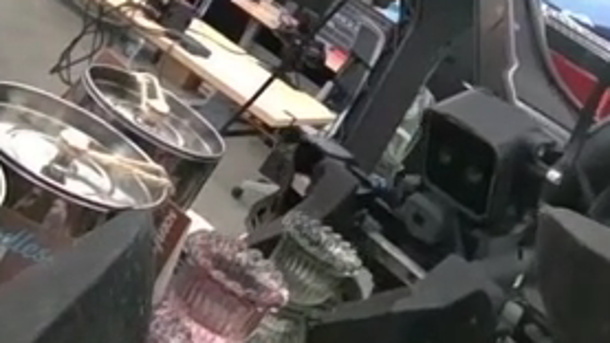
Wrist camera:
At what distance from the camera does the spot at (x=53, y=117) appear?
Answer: It's roughly 0.263m from the lens.
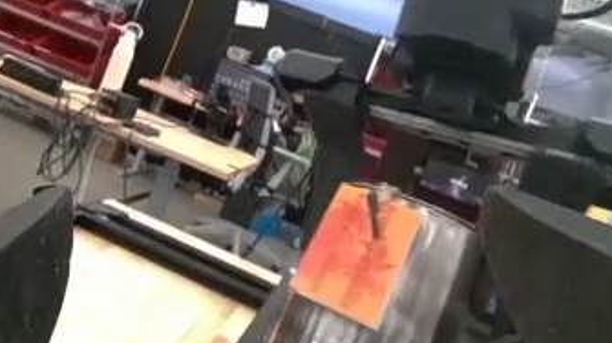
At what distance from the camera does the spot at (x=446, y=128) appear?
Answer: It's roughly 0.305m from the lens.
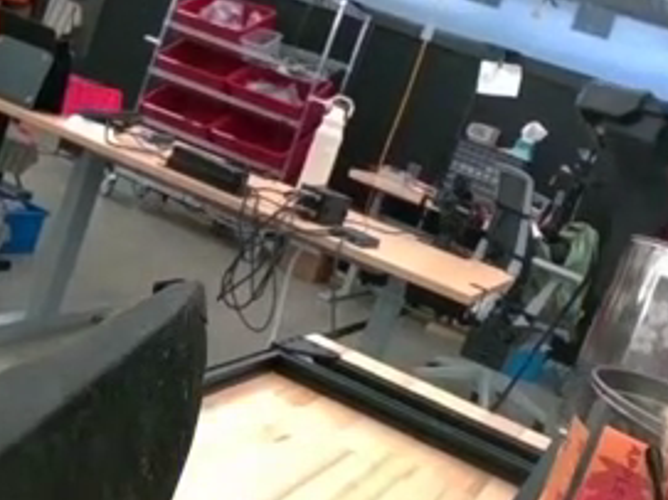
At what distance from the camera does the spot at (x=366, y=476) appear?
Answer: It's roughly 0.695m from the lens.
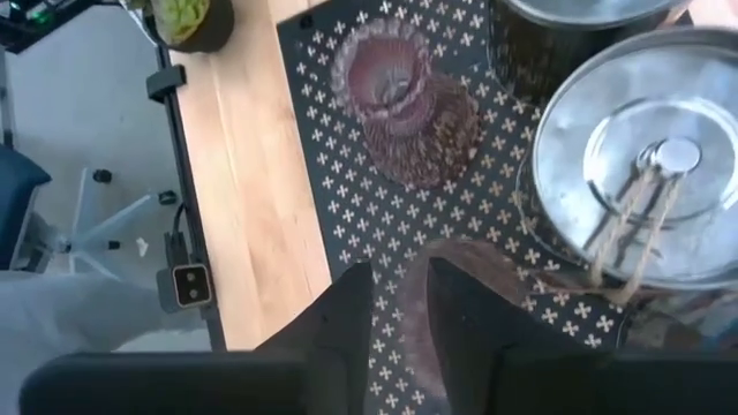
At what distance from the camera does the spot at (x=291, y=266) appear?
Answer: It's roughly 0.395m from the lens.
